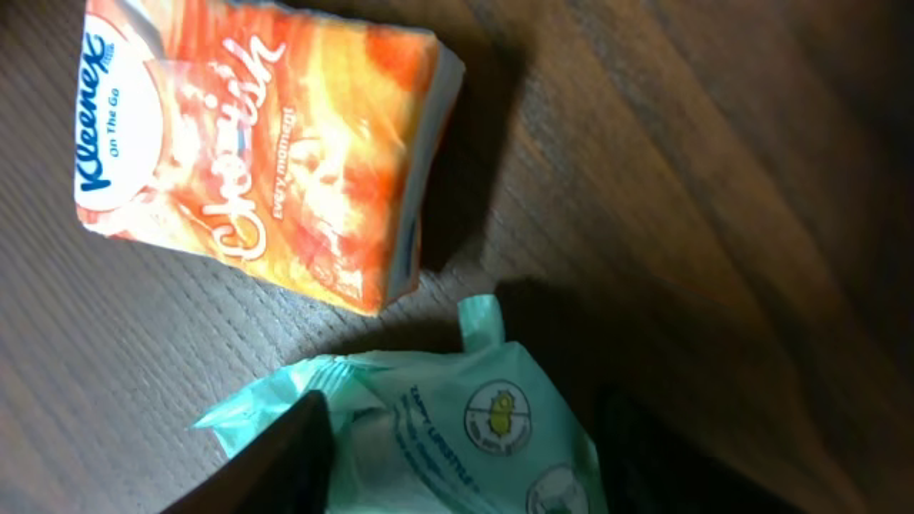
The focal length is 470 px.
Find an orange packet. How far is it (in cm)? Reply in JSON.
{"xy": [264, 109], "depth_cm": 8.1}
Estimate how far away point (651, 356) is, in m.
0.104
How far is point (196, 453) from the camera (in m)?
0.131
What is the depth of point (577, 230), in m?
0.104
